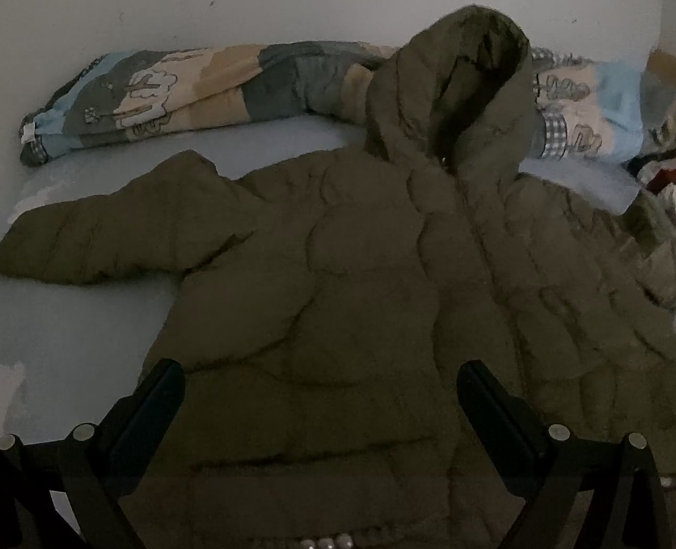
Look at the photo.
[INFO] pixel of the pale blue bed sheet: (76, 337)
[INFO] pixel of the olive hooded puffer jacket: (376, 296)
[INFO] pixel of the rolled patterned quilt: (197, 90)
